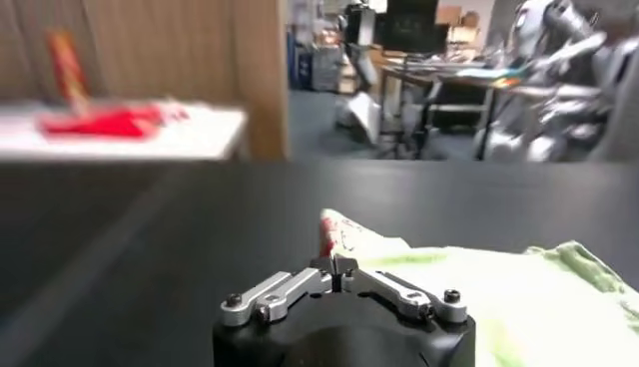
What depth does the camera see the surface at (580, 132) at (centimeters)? 271.9cm
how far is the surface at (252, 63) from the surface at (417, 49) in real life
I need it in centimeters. 131.6cm
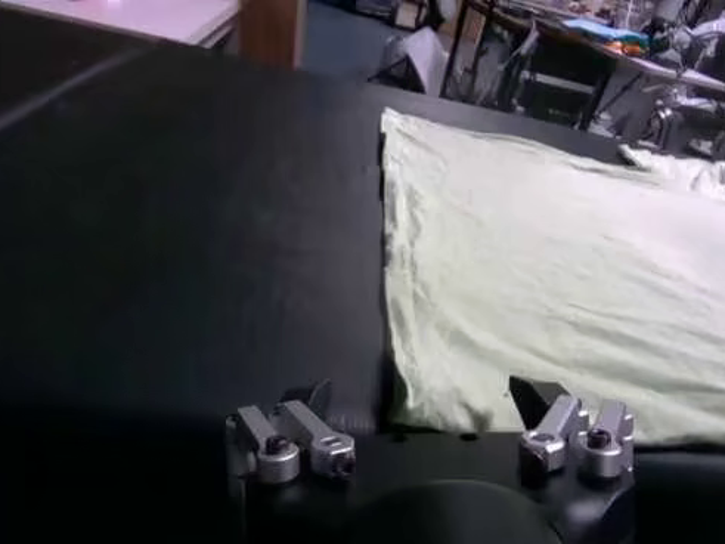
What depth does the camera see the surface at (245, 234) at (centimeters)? 34.2cm
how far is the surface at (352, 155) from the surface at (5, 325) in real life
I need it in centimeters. 31.5cm
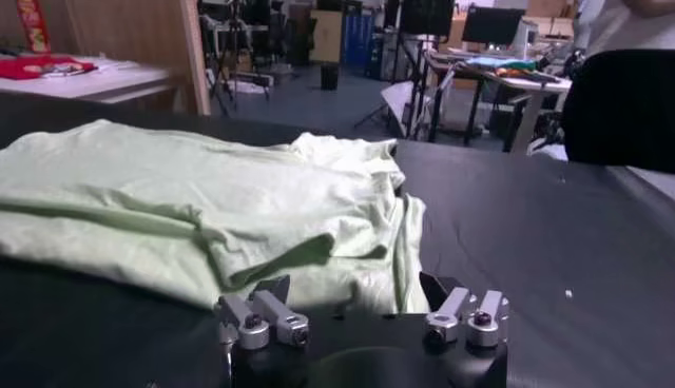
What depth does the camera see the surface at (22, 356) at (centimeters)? 21.2cm
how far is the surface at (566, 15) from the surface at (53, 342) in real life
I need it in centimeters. 718.0cm
